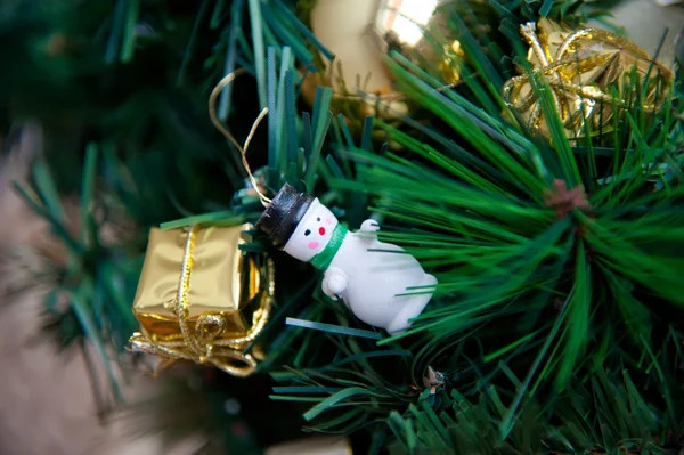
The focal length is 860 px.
Q1. From the camera, how far is the black top hat at (284, 214)?
A1. About 20.5cm.

Q2. depth of the green scarf at (330, 249)
A2. About 21.0cm.

Q3. Let me know the depth of the spot at pixel (119, 180).
A3. About 26.1cm.

Q4. Which is closer to where the photo was taken from, the spot at pixel (50, 132) or the snowman ornament at (350, 260)?
A4. The snowman ornament at (350, 260).

Q5. the depth at the spot at pixel (654, 25)?
A5. About 22.4cm.

